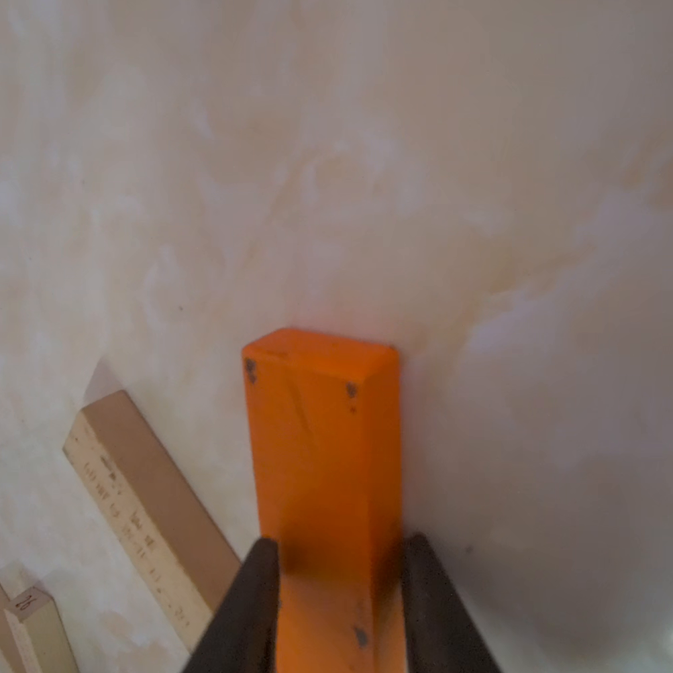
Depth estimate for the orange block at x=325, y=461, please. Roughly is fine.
8 cm

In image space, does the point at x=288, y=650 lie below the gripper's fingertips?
yes

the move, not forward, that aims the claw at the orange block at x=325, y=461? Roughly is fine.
left 0 cm / up 3 cm

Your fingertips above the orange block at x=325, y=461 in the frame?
no

